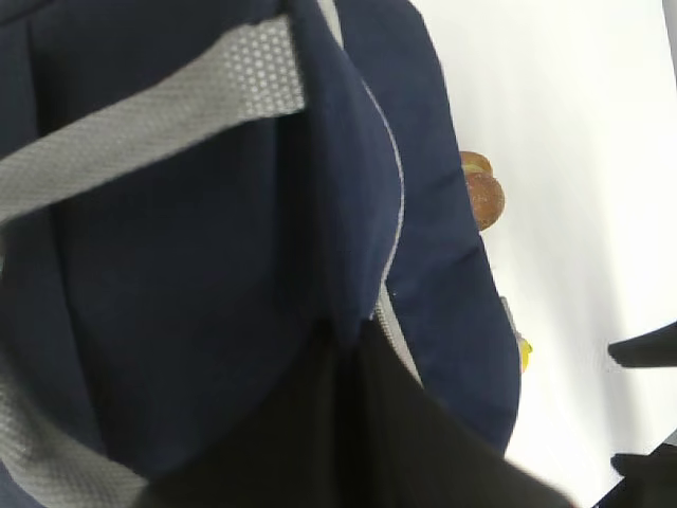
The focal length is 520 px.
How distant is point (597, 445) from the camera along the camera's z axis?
486 millimetres

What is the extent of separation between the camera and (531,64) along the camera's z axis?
0.479 meters

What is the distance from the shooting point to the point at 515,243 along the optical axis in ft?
1.474

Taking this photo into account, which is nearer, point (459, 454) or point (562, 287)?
point (459, 454)

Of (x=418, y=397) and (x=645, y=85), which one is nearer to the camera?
(x=418, y=397)

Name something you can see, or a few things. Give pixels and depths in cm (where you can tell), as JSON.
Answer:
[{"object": "bread", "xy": [481, 194], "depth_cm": 36.4}, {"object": "grey strap", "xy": [147, 122]}]

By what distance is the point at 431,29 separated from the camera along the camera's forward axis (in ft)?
1.358

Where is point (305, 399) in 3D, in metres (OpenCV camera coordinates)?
(-0.005, 0.026, 0.084)

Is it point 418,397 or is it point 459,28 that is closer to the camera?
point 418,397

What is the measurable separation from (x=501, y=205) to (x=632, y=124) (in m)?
0.285

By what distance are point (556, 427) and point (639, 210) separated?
0.835 feet

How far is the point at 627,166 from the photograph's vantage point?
55.3 cm

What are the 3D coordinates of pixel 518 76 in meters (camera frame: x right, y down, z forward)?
(0.161, -0.143, 0.467)

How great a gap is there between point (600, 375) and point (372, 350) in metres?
0.476

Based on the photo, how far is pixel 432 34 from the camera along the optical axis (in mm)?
414

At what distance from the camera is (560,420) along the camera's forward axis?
0.461 meters

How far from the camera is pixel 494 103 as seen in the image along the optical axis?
0.447 metres

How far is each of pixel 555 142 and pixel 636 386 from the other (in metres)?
0.261
